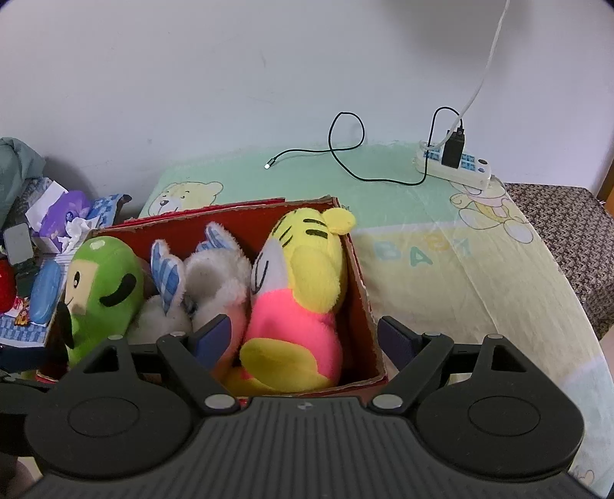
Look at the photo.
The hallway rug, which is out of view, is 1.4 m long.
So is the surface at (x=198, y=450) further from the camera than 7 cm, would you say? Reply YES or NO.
NO
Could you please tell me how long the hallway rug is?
1.4 m
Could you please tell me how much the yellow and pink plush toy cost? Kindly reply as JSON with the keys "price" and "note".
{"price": null, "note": "The price can't be told from the photo."}
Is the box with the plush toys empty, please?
No, it isn't.
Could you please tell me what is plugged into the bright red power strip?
The power strip is actually white, and a black adapter is plugged into it.
